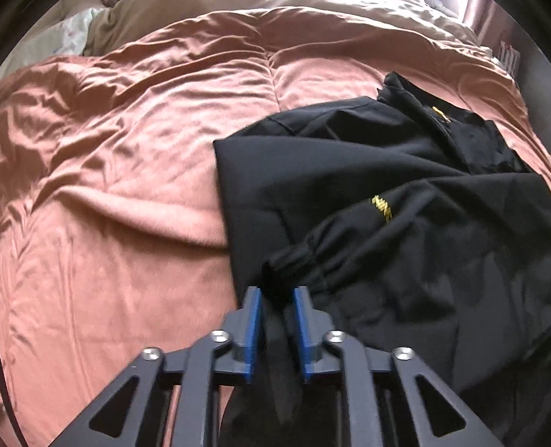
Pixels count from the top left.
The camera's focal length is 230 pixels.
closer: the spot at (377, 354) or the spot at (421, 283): the spot at (377, 354)
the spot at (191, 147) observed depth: 217mm
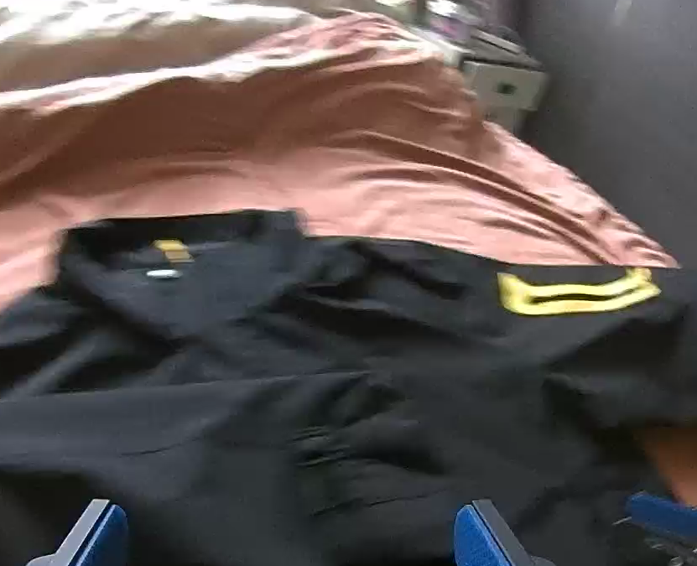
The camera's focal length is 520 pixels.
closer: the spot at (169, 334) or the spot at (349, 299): the spot at (169, 334)
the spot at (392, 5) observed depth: 979mm
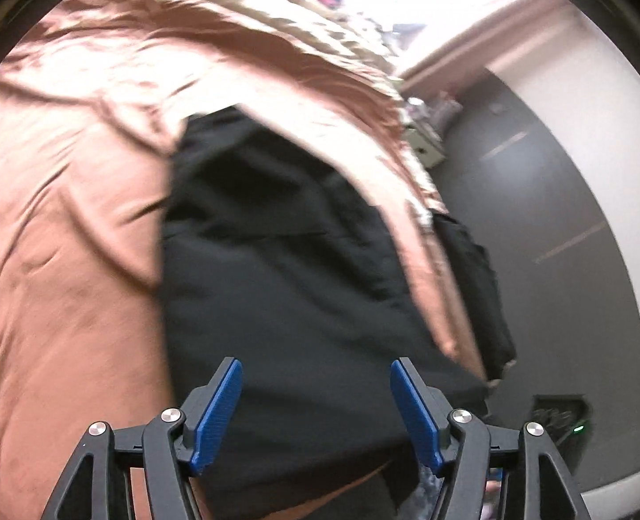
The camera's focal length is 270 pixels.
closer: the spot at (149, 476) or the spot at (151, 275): the spot at (149, 476)
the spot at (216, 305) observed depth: 201mm
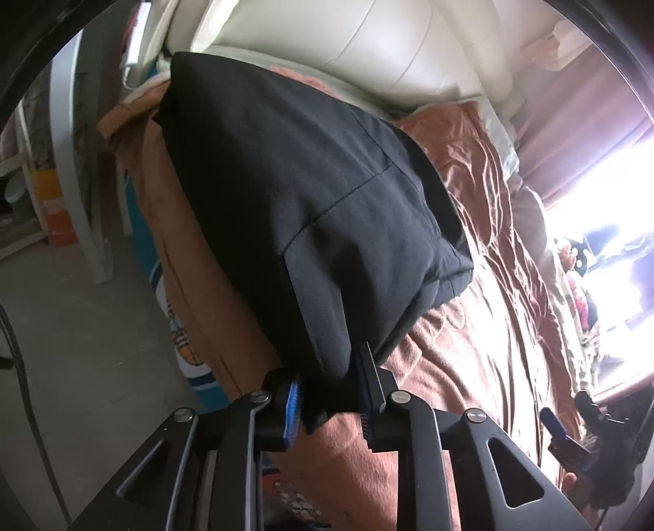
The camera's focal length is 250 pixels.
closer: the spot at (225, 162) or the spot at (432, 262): the spot at (225, 162)
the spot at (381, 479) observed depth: 117mm
